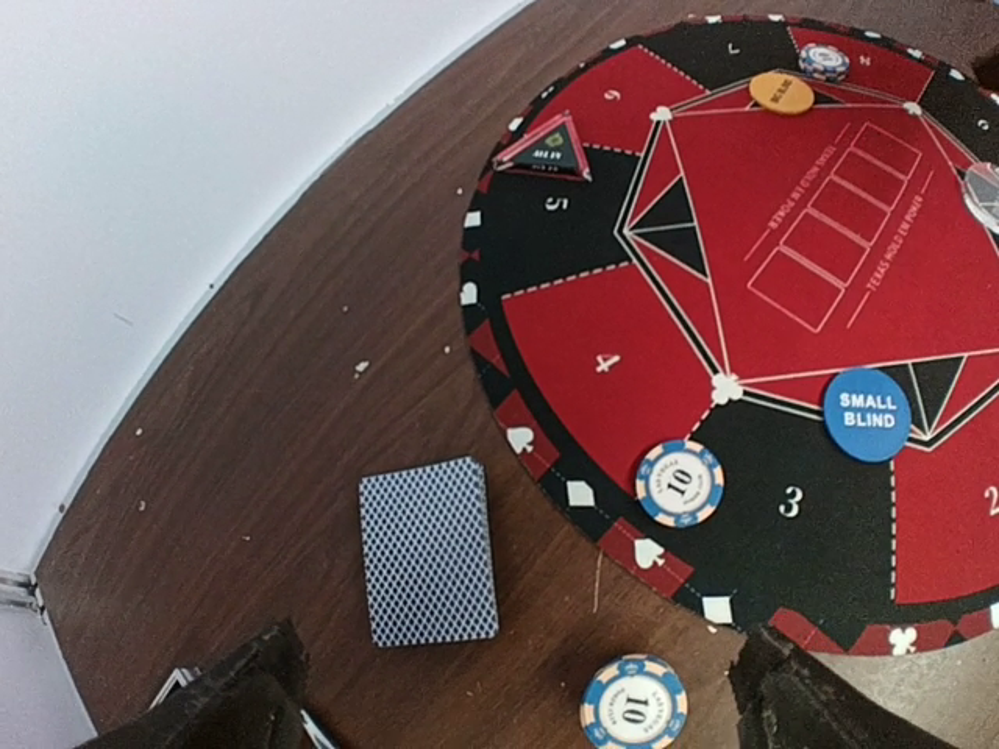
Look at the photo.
From the hand's current position, the chip at (632, 706) is to the right.
The left-right offset of the blue disc at (868, 414) with respect to the end effector is 6.7 inches right.
In the end effector frame, the vertical misalignment between the approach axis and the chip at (632, 706) is 3.8 inches down.
Ignoring sideways offset, the chip at (632, 706) is ahead of the fingertips along the gripper's axis by 1.8 inches.
